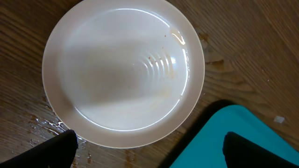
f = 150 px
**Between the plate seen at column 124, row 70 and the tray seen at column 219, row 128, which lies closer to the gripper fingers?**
the plate

